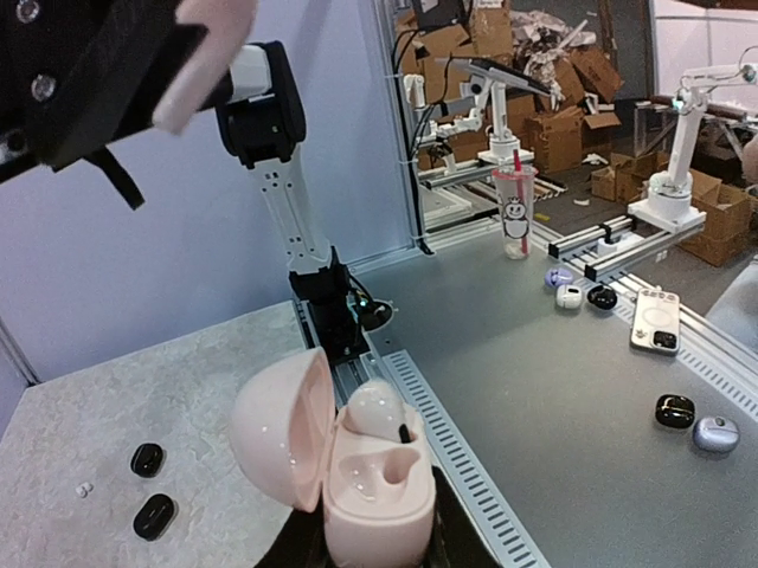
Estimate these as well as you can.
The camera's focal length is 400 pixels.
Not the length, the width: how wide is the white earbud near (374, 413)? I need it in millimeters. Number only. 12
